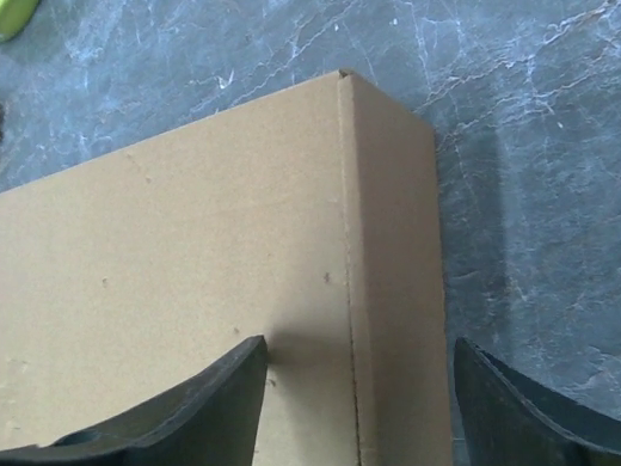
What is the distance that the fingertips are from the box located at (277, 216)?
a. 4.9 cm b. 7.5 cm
a.
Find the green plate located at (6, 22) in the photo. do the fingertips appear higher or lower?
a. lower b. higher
a.
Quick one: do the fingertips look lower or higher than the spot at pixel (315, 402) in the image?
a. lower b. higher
b.
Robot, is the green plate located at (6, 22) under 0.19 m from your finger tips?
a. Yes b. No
b.
